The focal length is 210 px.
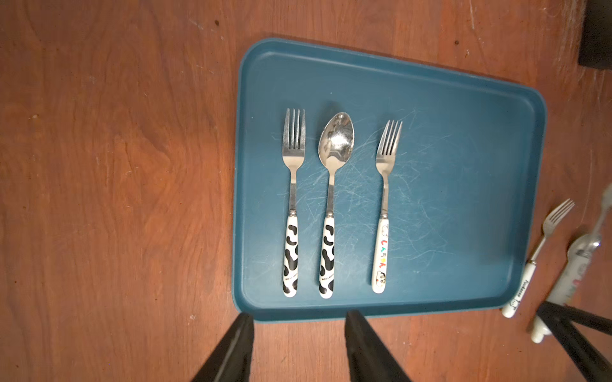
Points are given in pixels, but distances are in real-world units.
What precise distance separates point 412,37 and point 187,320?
37.5 cm

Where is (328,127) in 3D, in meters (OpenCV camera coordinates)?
(0.025, -0.059, 0.208)

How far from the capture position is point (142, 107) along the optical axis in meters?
0.20

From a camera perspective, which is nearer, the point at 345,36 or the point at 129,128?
the point at 129,128

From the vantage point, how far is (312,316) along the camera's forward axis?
0.24 m

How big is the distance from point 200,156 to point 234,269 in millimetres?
110

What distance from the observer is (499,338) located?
1.008ft

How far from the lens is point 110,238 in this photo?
0.664 feet

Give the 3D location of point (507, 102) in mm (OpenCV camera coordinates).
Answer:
(254, -105, 265)

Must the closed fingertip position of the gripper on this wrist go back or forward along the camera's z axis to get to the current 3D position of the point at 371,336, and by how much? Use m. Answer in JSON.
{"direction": "back", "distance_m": 0.022}

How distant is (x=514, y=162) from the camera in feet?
0.91

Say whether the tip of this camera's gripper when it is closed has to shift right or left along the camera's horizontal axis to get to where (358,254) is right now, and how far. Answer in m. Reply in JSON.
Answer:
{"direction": "right", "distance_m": 0.064}

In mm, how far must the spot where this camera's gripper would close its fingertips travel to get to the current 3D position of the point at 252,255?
141

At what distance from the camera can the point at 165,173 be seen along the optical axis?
0.20 m

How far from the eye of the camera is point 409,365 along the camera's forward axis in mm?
283

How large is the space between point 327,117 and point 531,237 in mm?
329

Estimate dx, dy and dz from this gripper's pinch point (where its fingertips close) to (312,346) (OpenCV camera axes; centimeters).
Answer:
(1.2, 11.9, 15.8)

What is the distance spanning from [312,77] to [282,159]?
0.08m

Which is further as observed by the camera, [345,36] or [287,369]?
[287,369]

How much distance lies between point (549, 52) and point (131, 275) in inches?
21.39

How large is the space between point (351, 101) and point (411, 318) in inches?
10.33

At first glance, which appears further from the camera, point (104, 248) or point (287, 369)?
point (287, 369)

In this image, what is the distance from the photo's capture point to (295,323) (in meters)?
0.25

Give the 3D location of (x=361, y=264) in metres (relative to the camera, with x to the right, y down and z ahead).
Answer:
(0.069, 0.078, 0.249)

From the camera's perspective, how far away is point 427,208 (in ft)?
0.84
